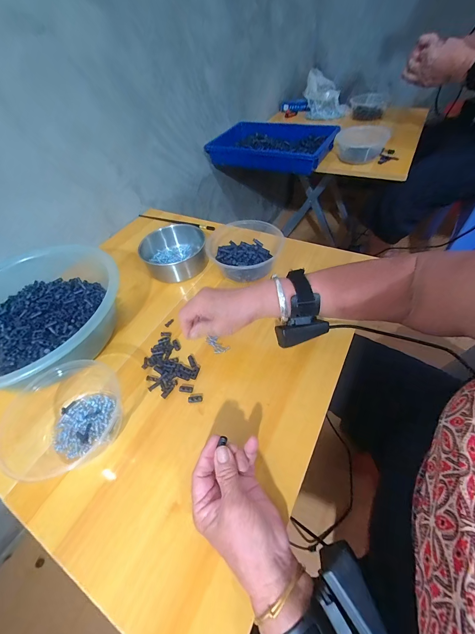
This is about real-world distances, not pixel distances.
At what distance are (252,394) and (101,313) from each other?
0.254 m

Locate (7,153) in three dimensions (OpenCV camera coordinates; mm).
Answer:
(-387, -276, 443)

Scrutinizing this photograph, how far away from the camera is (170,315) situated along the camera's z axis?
1.468 ft

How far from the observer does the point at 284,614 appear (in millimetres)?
196

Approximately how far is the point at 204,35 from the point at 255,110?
0.327 meters

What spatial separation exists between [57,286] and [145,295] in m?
0.157

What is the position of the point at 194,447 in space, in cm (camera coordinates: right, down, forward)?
(-5.2, 15.8, 31.8)

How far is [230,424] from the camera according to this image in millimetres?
330

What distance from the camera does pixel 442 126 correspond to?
0.697 m

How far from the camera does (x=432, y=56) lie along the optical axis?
0.519 metres

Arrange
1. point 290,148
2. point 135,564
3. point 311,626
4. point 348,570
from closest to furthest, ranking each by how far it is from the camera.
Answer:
1. point 311,626
2. point 348,570
3. point 135,564
4. point 290,148

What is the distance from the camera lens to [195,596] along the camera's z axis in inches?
9.38

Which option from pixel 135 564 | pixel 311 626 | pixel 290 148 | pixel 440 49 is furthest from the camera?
pixel 290 148

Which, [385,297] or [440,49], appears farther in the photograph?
[440,49]

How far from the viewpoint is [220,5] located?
24.03 inches

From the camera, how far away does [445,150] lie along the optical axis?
2.174 feet

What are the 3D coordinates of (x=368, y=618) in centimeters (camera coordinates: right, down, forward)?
(10.1, 23.1, 20.1)

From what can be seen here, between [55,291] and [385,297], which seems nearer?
[385,297]

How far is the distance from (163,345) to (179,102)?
0.618 metres

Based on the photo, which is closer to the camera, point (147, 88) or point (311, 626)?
point (311, 626)

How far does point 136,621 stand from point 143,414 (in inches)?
7.25

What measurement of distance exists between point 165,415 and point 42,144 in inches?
20.24

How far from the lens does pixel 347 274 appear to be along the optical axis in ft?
1.061
